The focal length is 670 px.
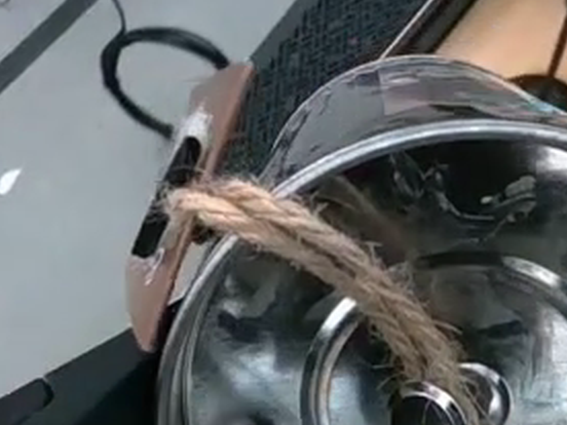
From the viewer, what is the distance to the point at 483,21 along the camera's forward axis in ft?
1.583

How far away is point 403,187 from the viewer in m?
0.076

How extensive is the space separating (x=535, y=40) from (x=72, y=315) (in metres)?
1.186

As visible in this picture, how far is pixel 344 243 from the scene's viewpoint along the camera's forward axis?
0.073 m

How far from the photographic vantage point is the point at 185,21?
1.691 meters

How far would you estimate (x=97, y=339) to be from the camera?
4.570ft

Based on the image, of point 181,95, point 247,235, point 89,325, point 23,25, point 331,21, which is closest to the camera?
point 247,235

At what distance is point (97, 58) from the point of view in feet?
5.598

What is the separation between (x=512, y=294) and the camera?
0.081 metres

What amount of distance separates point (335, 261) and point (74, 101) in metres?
1.690

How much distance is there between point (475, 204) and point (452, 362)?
0.019m

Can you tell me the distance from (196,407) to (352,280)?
26 millimetres

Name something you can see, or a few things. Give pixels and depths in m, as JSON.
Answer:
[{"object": "held can", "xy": [473, 366], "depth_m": 0.080}, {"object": "jute wick", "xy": [329, 272], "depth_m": 0.074}]

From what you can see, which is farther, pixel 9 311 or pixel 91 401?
pixel 9 311

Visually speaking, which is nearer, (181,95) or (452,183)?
(452,183)

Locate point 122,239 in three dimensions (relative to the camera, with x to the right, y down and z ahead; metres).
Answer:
(-0.336, 0.056, 1.481)

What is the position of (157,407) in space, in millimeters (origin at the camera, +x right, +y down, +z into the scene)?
(-15, 23, 82)

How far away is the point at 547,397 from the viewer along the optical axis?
0.269 feet
